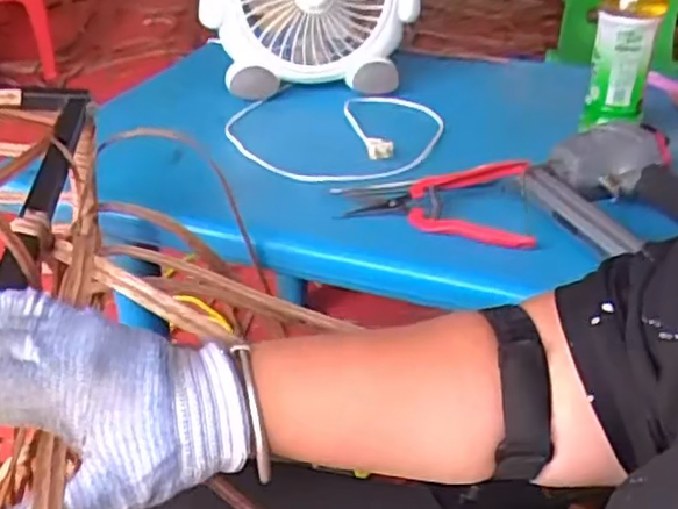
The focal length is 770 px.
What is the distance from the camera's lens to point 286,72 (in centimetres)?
96.8

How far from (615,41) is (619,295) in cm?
51.7

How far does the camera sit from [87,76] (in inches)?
102.29

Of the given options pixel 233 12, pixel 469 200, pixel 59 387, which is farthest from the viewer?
pixel 233 12

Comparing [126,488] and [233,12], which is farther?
[233,12]

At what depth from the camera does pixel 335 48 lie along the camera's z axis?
1029 mm

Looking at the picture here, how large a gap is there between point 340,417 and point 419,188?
416 mm

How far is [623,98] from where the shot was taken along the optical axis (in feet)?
2.731

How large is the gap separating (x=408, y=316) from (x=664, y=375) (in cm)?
37.1

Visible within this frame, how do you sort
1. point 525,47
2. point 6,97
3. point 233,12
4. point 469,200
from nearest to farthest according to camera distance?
point 6,97
point 469,200
point 233,12
point 525,47

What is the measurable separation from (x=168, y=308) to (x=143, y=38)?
2.516m

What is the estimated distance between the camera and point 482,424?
0.356 meters

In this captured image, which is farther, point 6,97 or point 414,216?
point 414,216

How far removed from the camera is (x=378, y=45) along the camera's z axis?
3.149 ft

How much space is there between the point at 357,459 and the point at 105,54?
2.461 m

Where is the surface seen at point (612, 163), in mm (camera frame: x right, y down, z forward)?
(259, -87, 736)

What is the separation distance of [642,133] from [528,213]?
0.143 meters

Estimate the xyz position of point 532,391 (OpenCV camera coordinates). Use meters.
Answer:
(0.089, 0.063, 0.354)

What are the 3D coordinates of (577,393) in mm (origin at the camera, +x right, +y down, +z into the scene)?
(109, 64, 354)

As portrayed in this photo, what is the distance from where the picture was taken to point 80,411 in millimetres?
309

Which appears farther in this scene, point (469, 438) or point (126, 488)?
point (469, 438)

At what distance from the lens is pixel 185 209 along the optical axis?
726 millimetres

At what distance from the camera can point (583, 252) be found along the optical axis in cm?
66.5
